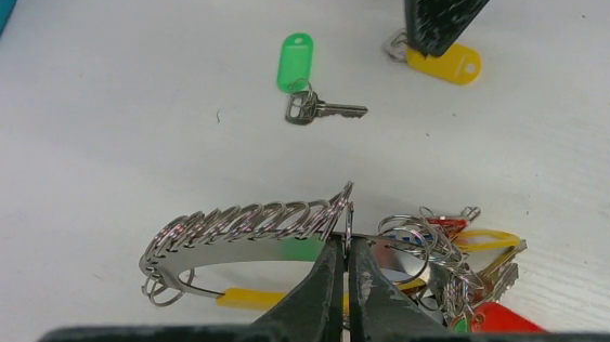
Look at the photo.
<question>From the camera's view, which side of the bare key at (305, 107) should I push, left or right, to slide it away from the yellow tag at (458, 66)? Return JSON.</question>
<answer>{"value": "right"}</answer>
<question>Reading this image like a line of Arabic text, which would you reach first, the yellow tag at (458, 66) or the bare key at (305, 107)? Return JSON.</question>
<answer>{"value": "the yellow tag"}</answer>
